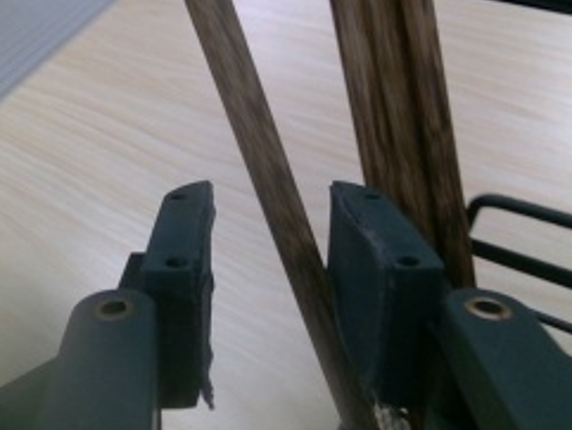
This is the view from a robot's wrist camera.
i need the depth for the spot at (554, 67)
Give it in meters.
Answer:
0.360 meters
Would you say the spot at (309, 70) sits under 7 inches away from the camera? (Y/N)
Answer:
N
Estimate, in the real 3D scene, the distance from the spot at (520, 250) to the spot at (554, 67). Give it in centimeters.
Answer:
15.1 centimeters
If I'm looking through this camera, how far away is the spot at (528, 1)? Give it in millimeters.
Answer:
822 millimeters
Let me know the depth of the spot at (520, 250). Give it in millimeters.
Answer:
282 millimeters
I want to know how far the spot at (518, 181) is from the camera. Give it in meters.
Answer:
0.307 meters
